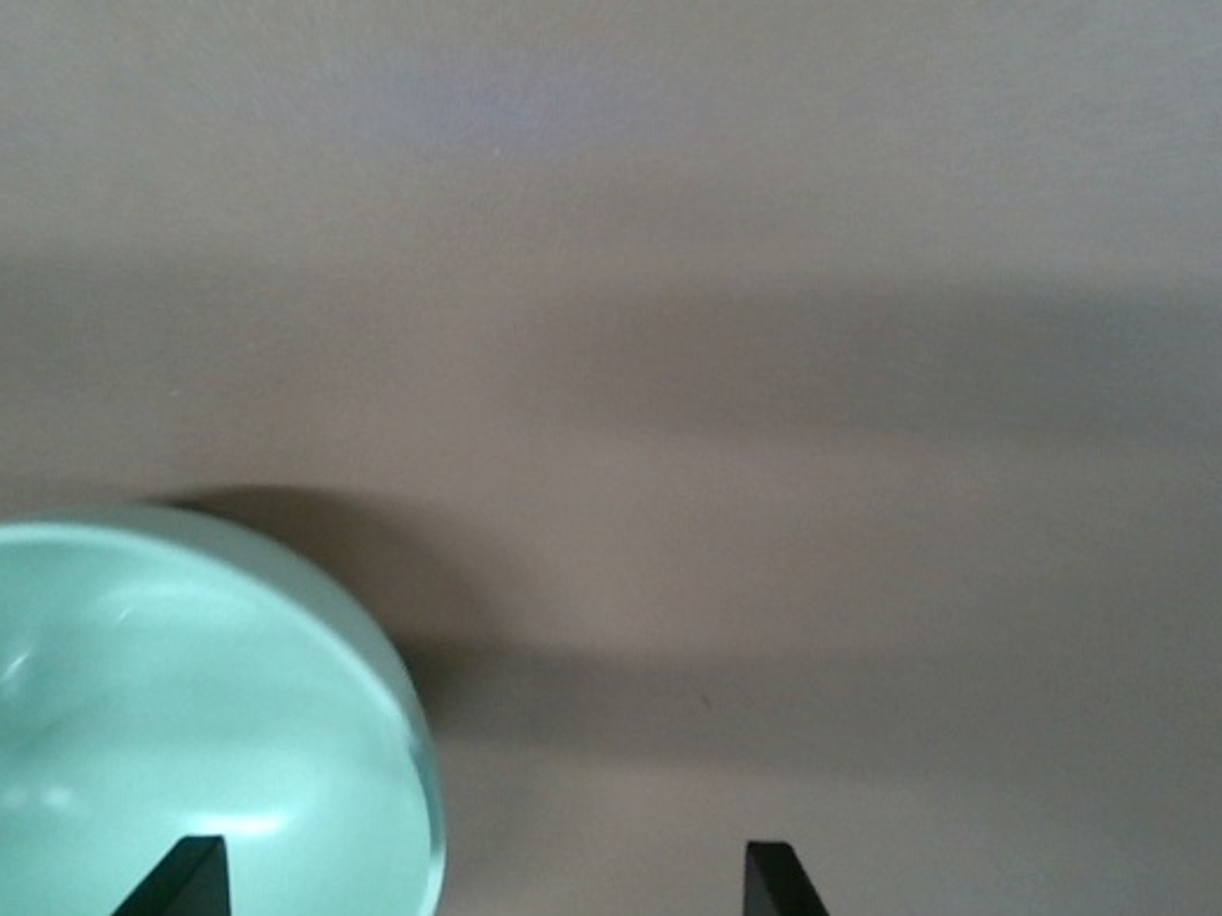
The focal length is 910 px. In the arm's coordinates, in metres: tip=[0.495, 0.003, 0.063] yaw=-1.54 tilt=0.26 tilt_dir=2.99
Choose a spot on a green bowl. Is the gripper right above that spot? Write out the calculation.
Green bowl: at (43, 699)
Spot straight below the gripper: (522, 664)
Error right in the picture ≈ -0.121 m
Error up in the picture ≈ -0.005 m
Picture right, in the arm's axes = (cos(yaw), sin(yaw)) = (cos(-1.54), sin(-1.54)) = (0.031, -1.000)
Picture up, in the arm's axes = (-sin(yaw), cos(yaw)) = (1.000, 0.031)
Move = error right * picture right + error up * picture up = -0.121 * (0.031, -1.000) + (-0.005) * (1.000, 0.031) = (-0.009, 0.121) m
Goal = tip + move = (0.495, 0.003) + (-0.009, 0.121) = (0.486, 0.124) m
Length of the move = sqrt((-0.009)^2 + 0.121^2) = 0.121 m
Lined up (within 0.02 m)? 0.121 >= 0.02, so no
